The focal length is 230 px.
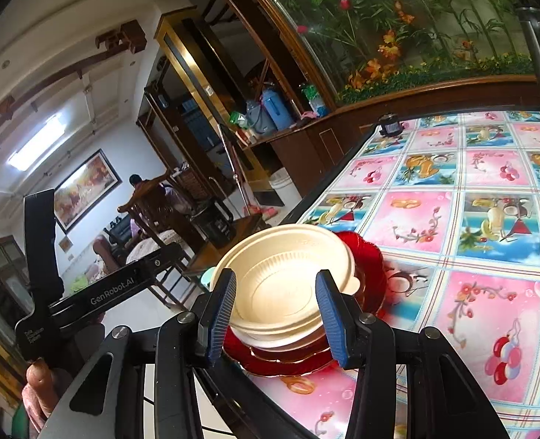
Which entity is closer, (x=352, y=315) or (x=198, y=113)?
(x=352, y=315)

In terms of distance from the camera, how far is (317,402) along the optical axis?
0.157 m

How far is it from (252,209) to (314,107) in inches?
55.72

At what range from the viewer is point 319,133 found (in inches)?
58.87

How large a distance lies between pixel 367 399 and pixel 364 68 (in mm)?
1530

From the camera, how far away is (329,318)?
87 mm

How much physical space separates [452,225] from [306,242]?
200mm

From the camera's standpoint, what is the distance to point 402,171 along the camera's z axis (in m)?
0.389

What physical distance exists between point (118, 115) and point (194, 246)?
4.438m

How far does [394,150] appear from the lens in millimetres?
472

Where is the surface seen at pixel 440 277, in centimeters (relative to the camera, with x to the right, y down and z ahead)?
(18.4, 6.3, 19.0)

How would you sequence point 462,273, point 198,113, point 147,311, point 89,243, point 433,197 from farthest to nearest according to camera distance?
point 198,113 → point 89,243 → point 147,311 → point 433,197 → point 462,273

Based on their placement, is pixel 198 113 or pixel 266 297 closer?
pixel 266 297

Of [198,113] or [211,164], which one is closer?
[211,164]

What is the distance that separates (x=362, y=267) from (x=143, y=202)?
1250 millimetres

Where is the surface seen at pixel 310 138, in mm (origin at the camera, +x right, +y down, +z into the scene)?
(279, -568, 1513)

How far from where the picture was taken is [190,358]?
64 millimetres

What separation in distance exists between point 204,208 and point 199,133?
405.5cm

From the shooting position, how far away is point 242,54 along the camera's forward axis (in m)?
3.477

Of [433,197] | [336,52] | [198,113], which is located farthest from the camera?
[198,113]

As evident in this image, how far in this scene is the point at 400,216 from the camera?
301 mm

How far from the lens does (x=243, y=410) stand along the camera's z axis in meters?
0.181

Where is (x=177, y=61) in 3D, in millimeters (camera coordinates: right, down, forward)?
(-1026, -1726, 1901)
